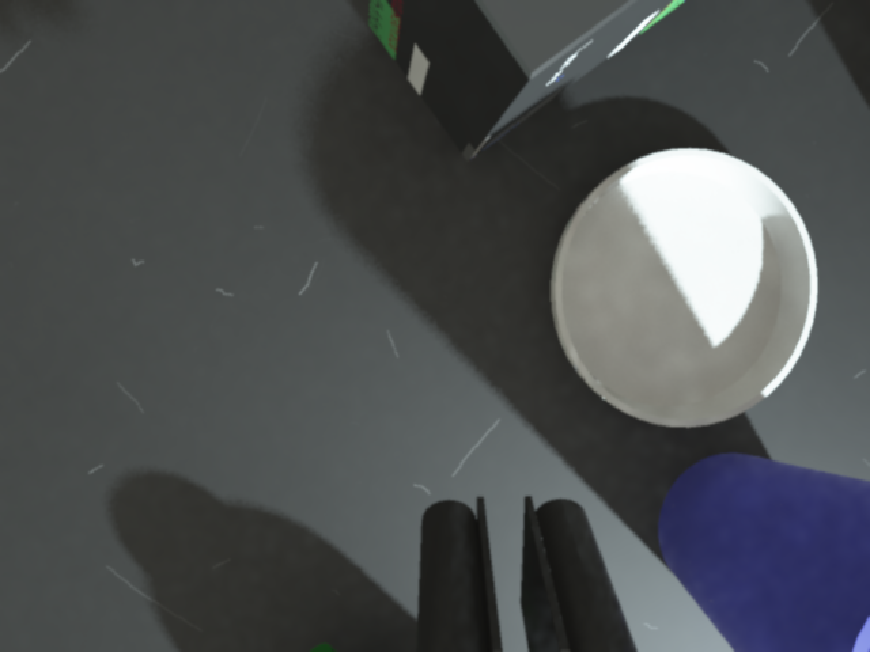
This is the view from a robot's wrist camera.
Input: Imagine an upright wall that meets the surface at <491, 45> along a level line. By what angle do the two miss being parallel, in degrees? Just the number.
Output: 0
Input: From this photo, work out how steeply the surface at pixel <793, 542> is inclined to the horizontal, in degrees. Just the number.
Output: 83
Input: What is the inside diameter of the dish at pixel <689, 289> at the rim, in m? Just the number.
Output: 0.082
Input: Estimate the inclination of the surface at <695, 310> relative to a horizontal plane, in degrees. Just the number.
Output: 0
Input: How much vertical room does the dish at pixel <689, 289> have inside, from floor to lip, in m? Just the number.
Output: 0.010
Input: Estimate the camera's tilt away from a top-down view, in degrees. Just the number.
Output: 7
